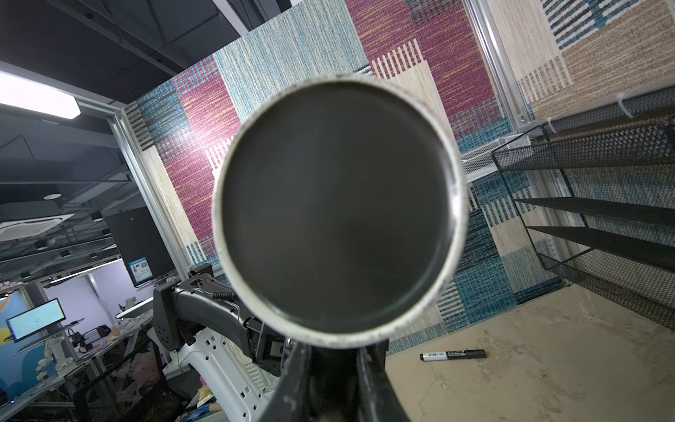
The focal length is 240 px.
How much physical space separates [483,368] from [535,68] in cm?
62.8

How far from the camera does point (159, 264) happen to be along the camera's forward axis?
806 millimetres

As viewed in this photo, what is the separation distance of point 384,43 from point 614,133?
0.525 metres

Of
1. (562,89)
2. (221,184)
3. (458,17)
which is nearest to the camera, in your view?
(221,184)

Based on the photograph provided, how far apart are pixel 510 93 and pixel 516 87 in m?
0.016

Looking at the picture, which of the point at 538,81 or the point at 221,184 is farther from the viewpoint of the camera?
the point at 538,81

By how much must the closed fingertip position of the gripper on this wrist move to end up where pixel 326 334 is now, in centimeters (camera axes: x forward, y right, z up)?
(-2.4, -0.1, 1.6)

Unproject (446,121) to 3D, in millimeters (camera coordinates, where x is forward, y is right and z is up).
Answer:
(653, 310, 223)

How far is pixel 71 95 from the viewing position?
0.559 metres

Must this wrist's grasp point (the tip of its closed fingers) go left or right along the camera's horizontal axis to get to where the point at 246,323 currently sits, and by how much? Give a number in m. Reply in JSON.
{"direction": "left", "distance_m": 0.113}

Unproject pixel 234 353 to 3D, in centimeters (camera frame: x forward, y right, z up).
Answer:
(44.2, -18.5, -25.4)

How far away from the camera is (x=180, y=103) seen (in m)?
0.699

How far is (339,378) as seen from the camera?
71 millimetres

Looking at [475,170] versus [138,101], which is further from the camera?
[138,101]

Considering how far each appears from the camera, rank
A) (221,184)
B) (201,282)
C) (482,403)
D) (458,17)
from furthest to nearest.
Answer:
(458,17), (482,403), (201,282), (221,184)

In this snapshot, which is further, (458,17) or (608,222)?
(458,17)

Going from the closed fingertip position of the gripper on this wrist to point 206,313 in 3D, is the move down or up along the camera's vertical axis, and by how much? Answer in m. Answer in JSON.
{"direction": "down", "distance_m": 0.097}

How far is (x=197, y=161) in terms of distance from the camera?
713 mm

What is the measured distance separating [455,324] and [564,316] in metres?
0.251

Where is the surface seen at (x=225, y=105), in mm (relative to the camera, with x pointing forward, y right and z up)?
(690, -315, 279)

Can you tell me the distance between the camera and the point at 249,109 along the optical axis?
2.252 ft

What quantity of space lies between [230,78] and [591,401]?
39.20 inches

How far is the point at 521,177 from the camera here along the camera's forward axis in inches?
25.52

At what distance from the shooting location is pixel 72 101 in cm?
55.9

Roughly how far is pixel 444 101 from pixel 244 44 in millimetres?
576

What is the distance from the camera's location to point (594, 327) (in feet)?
1.568

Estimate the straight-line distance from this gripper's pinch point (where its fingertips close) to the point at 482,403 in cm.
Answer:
53.0
